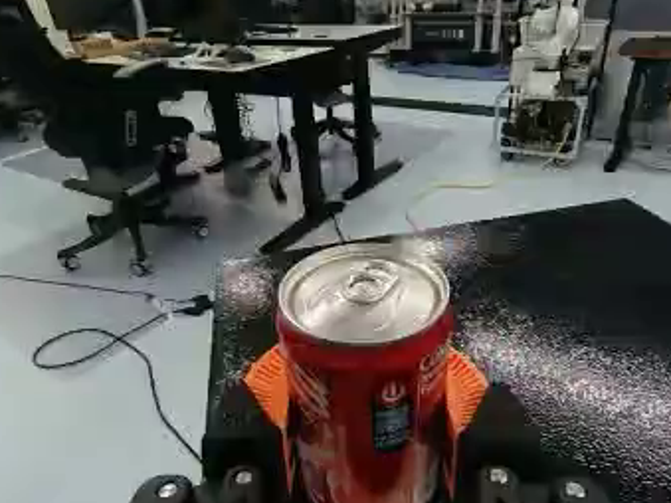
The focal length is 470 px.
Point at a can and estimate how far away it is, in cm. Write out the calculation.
Position in the image: (367, 434)
Edges: (291, 390), (444, 390)
Size in pixels = 444 − 291 = 153 px
Physical size ≈ 5.1 cm
Distance = focal length × physical size ÷ size in pixels = 470 × 5.1 ÷ 153 = 15.7 cm
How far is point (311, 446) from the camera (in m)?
0.16
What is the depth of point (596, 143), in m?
3.23
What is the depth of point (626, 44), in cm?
264.7
